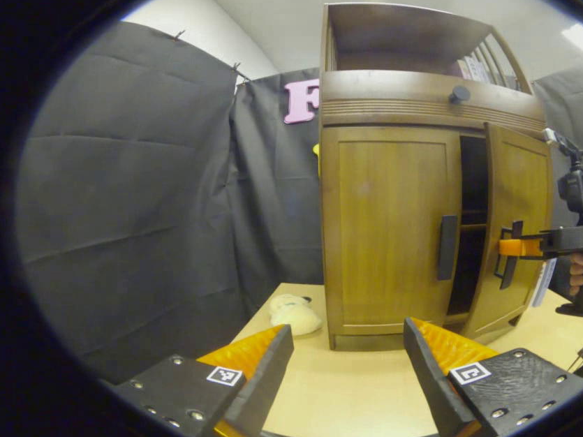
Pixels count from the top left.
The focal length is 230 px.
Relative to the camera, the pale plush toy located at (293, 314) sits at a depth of 64 centimetres.
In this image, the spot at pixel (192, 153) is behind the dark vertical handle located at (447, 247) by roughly 64 centimetres.
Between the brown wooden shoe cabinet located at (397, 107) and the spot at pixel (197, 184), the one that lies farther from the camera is the spot at pixel (197, 184).
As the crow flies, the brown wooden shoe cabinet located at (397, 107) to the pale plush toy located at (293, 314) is 69 centimetres.
